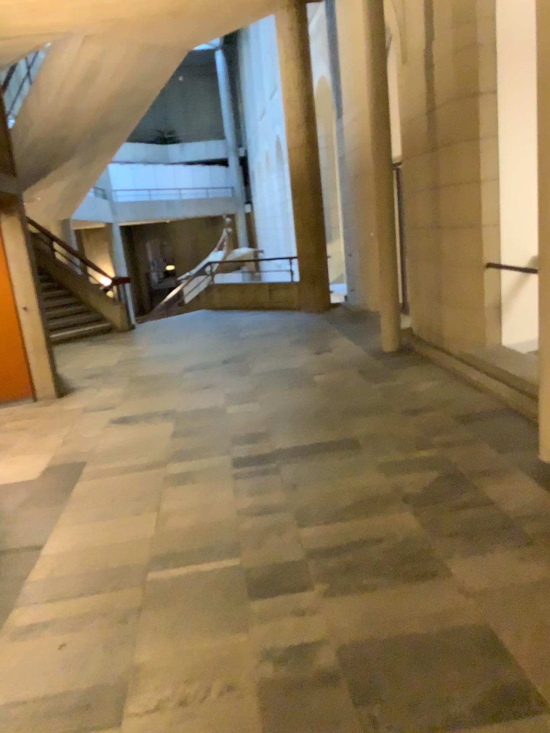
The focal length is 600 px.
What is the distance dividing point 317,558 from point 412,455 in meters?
1.33

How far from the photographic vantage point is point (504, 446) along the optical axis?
155 inches

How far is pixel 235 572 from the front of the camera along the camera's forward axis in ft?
9.23

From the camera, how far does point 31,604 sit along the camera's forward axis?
275cm

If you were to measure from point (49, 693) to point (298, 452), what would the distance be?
230 cm

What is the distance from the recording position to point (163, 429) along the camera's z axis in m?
4.97

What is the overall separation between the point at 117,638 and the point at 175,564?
0.54m

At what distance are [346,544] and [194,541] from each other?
2.59 feet

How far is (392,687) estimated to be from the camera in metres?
2.03

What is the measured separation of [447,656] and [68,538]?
2.10 m

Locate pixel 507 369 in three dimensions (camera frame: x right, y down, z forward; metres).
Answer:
(1.92, 0.09, 4.97)

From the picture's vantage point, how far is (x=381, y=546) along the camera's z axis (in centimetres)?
290

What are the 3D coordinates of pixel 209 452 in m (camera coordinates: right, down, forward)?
(-0.47, 0.68, 4.37)

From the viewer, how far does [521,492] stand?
10.8 feet

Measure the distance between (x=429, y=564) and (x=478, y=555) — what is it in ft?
0.75

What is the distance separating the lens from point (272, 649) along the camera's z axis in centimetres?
227

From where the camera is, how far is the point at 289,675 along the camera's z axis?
2131mm

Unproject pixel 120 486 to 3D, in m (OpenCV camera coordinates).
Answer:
(-1.00, 0.83, 3.92)
